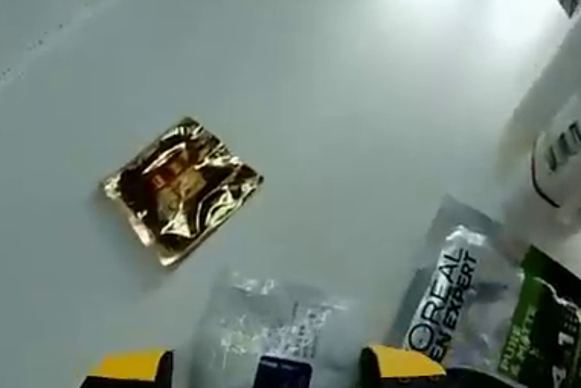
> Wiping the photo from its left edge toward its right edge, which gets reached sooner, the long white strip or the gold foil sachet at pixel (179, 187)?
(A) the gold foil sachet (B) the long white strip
B
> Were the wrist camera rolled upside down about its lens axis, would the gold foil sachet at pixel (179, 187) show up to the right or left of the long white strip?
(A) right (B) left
B
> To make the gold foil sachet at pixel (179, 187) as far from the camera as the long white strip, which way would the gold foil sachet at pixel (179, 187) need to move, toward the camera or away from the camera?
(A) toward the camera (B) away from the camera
B
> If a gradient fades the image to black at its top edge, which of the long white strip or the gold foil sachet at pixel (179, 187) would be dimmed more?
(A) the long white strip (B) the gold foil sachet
A
